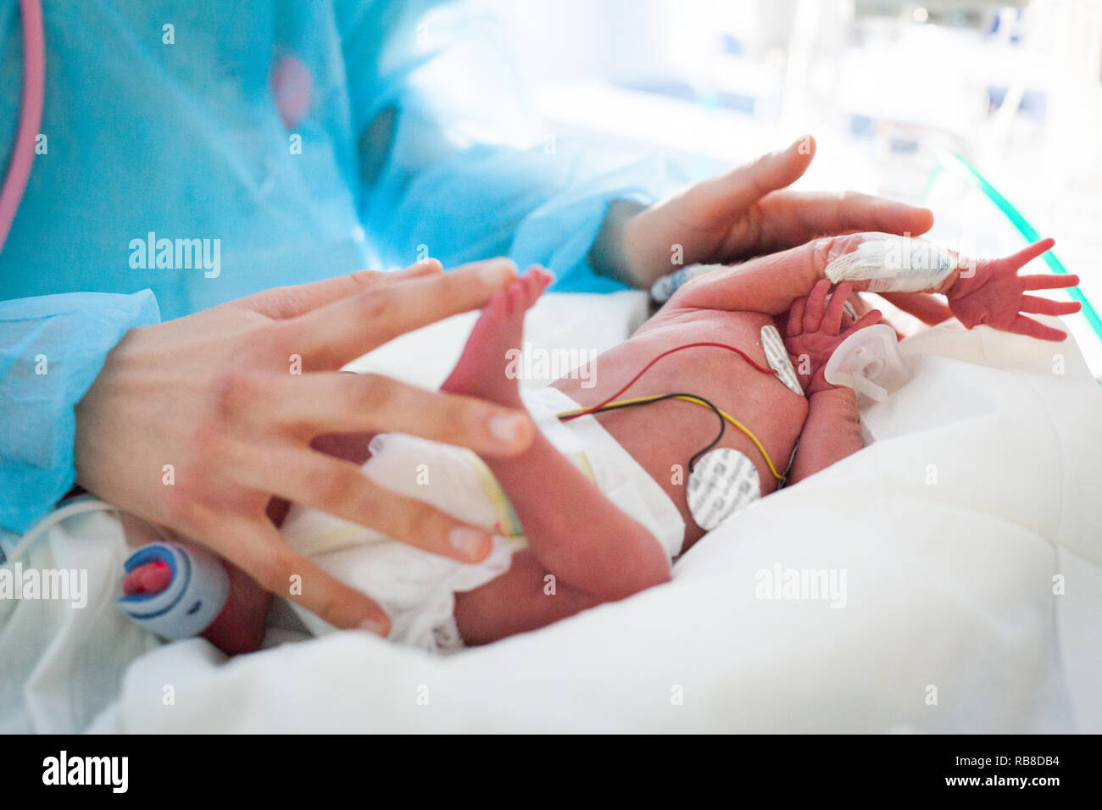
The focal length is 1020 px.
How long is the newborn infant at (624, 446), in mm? 378
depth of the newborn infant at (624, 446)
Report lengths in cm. 39.2
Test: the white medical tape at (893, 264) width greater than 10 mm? Yes
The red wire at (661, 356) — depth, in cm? 42.9
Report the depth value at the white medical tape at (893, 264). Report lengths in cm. 43.6
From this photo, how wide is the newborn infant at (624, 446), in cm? 11.8
